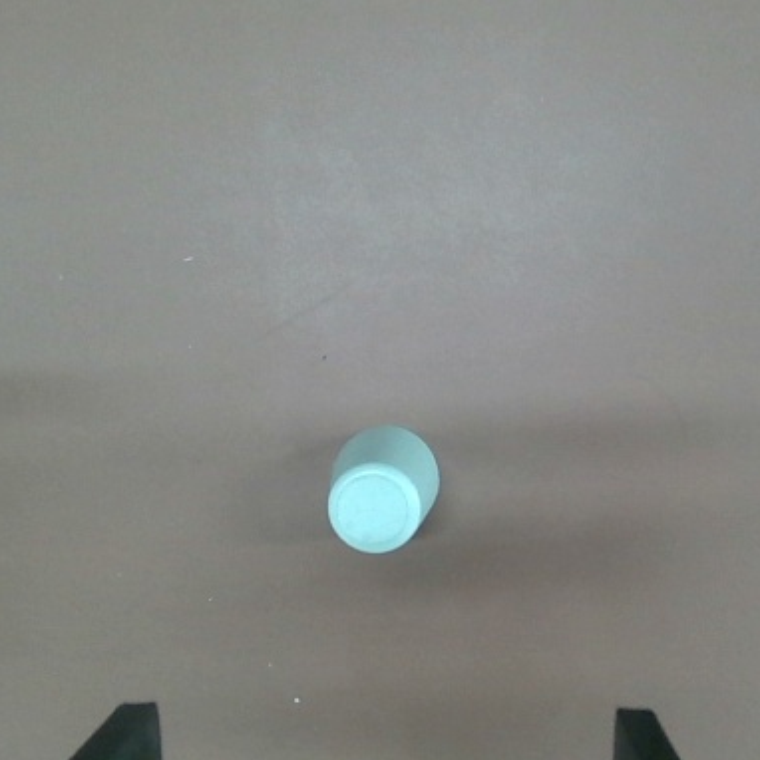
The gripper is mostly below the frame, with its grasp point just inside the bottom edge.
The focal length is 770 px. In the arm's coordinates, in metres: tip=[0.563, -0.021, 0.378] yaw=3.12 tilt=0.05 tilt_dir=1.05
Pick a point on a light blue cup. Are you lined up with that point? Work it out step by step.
Light blue cup: at (386, 478)
Spot straight below the gripper: (437, 447)
Gap right in the image ≈ -0.028 m
Gap up in the image ≈ -0.003 m
Image right, in the arm's axes = (cos(yaw), sin(yaw)) = (cos(3.12), sin(3.12)) = (-1.000, 0.022)
Image up, in the arm's axes = (-sin(yaw), cos(yaw)) = (-0.022, -1.000)
Move = gap right · image right + gap up · image up = -0.028 · (-1.000, 0.022) + (-0.003) · (-0.022, -1.000) = (0.028, 0.002) m
Goal = tip + move = (0.563, -0.021) + (0.028, 0.002) = (0.591, -0.019) m
Distance to move = √(0.028² + 0.002²) = 0.028 m
Lined up (within 0.02 m)? 0.028 ≥ 0.02, so no
